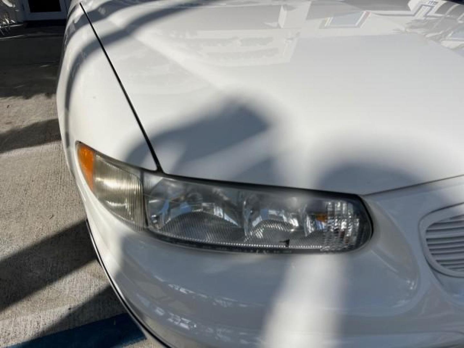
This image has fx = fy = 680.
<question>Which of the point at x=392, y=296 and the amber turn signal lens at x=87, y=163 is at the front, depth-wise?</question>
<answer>The point at x=392, y=296, it seems.</answer>
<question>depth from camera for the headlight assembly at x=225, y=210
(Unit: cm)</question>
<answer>Around 139.4 centimetres.</answer>
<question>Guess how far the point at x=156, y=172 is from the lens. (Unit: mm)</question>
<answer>I'd say 1384 millimetres.</answer>
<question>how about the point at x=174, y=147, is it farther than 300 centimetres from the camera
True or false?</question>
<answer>false</answer>
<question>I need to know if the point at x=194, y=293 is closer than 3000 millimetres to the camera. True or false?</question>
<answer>true</answer>
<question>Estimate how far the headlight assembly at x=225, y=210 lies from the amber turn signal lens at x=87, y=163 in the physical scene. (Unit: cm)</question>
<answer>The distance is about 36.1 centimetres.</answer>
